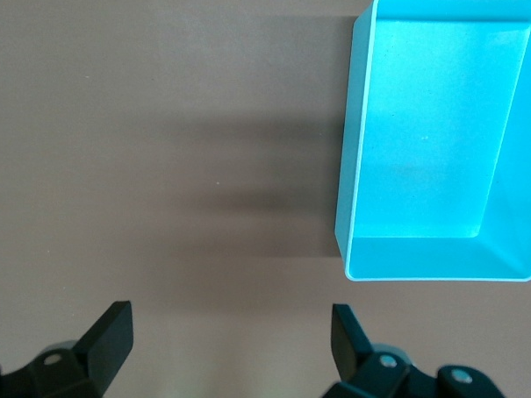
To center on the blue box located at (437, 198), the arm must translate right.
Ignoring sideways offset, the blue box is ahead of the fingertips along the tool axis by 0.332 m.
To line the gripper up with the blue box in its own frame, it must move 0.007 m up.
